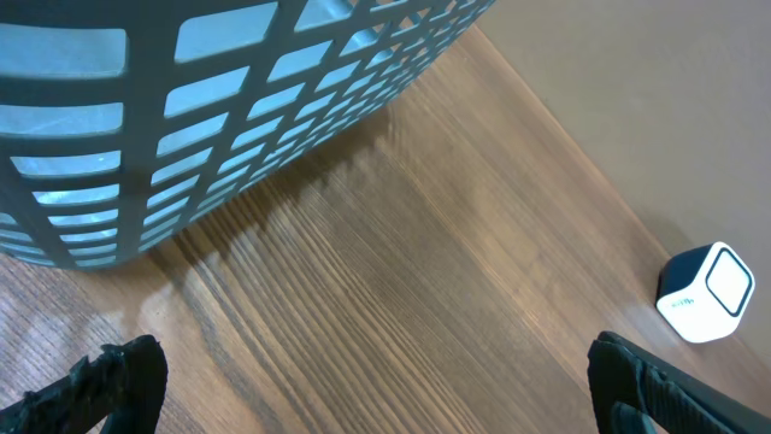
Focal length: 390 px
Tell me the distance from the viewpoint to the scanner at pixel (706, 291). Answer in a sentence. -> The camera is separated from the scanner at pixel (706, 291) by 52.7 cm.
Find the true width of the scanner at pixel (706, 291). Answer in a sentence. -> Side to side, the width of the scanner at pixel (706, 291) is about 14.1 cm.
